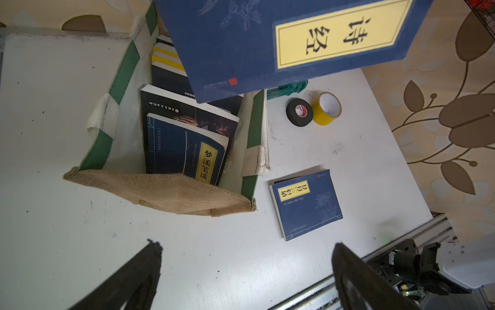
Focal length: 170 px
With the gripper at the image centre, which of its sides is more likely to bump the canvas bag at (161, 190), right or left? left
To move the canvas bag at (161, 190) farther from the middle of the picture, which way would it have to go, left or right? left
